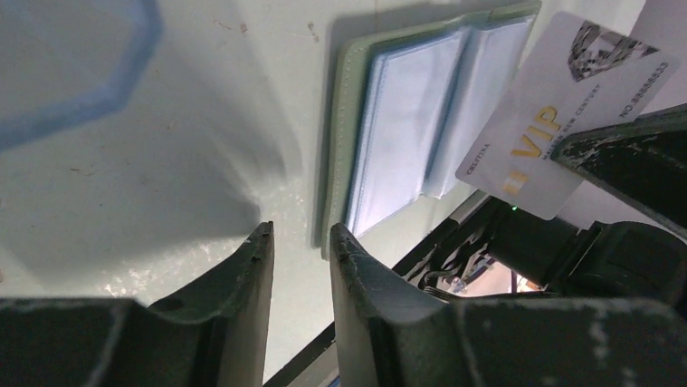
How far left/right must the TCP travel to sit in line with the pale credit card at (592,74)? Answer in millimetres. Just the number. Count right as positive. 127
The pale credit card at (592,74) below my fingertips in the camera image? no
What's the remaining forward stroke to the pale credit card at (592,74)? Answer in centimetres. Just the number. 6.3
